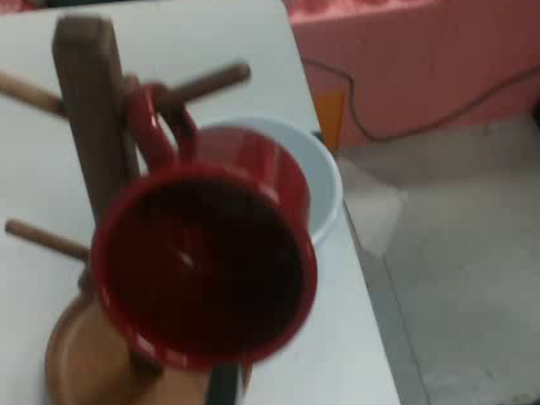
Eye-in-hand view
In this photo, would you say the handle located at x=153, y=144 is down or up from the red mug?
up
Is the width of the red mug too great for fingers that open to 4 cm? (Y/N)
Y
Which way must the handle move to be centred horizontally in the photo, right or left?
right
